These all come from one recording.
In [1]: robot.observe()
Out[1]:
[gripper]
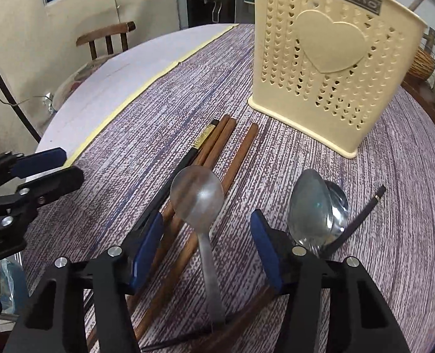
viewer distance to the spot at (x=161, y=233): 11.1 centimetres
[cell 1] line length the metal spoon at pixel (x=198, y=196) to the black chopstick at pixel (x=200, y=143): 5.8 centimetres
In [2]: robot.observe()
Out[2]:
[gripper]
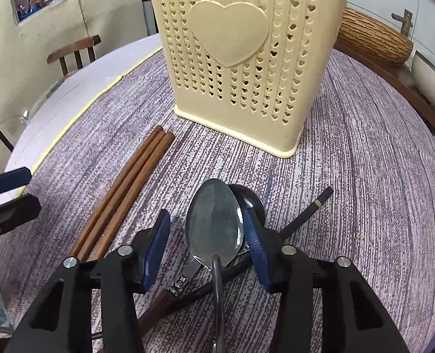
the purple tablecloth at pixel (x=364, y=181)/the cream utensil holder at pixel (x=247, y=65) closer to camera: the cream utensil holder
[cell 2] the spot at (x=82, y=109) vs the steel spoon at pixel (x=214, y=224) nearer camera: the steel spoon at pixel (x=214, y=224)
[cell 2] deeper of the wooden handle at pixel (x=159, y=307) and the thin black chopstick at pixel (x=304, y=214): the thin black chopstick
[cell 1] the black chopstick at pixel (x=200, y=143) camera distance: 16.7 centimetres
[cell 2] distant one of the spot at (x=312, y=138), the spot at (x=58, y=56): the spot at (x=58, y=56)
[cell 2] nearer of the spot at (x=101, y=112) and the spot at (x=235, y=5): the spot at (x=235, y=5)
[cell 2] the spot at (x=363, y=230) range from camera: 12.5 centimetres
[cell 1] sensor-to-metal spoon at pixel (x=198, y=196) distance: 12.7 centimetres
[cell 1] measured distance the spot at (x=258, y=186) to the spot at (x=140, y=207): 9.3 centimetres
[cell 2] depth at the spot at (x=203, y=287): 10.8 centimetres
